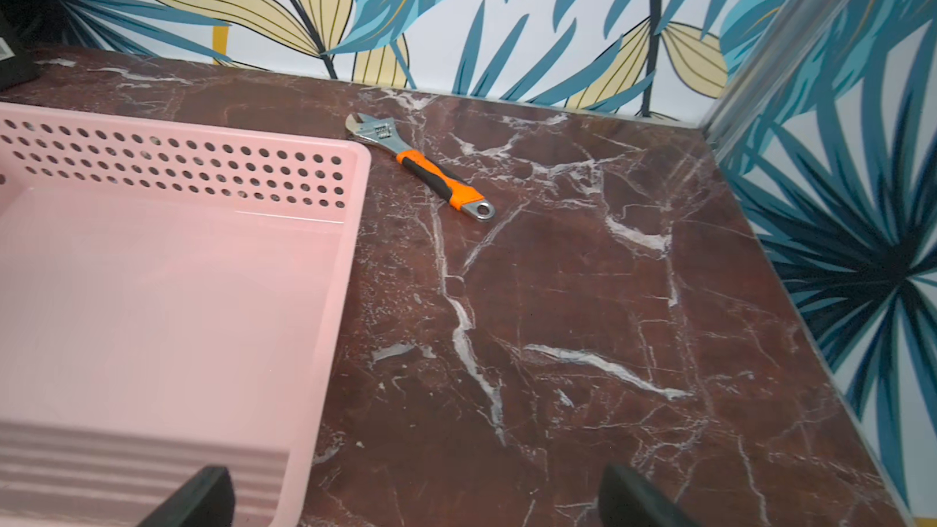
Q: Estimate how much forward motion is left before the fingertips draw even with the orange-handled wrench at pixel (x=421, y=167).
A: Around 344 mm
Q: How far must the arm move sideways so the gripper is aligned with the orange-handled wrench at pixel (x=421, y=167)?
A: 5 mm right
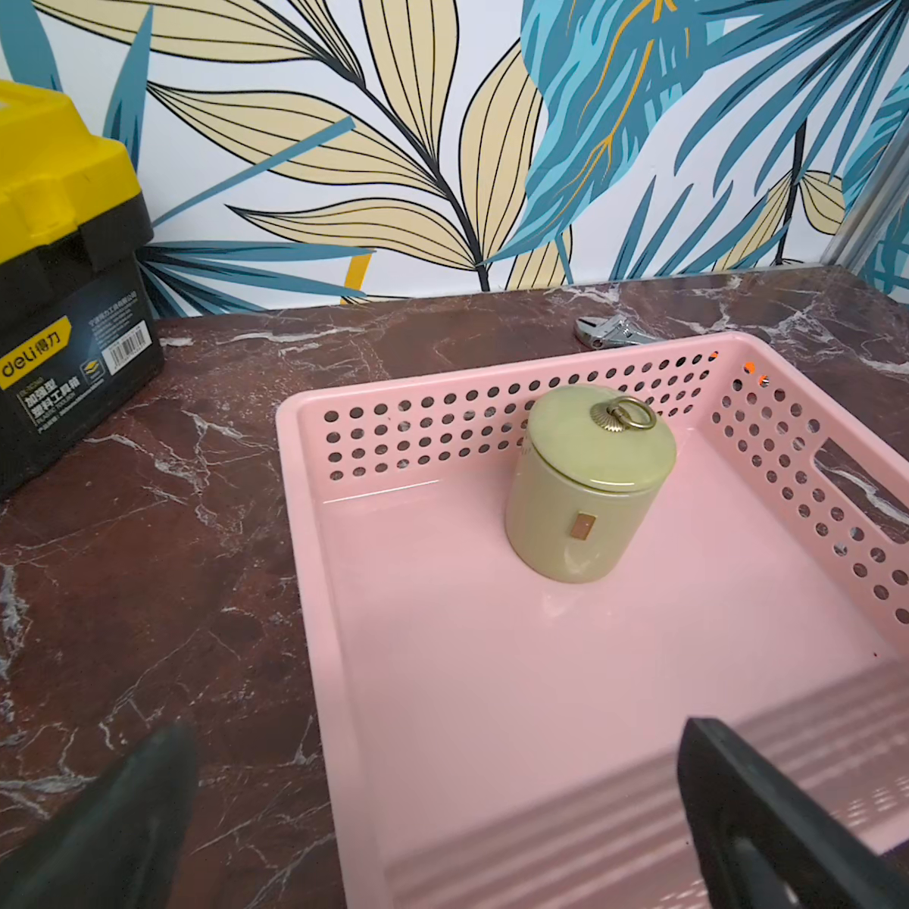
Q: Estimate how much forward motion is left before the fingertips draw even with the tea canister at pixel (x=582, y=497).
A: Around 161 mm
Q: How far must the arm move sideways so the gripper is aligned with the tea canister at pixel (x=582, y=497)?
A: 75 mm right
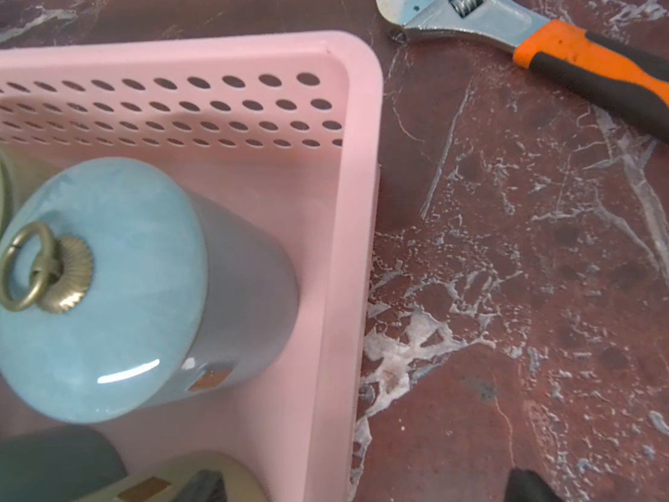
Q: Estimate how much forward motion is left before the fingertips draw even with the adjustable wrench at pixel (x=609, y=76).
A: Around 131 mm
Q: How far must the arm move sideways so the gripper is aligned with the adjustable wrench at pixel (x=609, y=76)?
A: 107 mm right
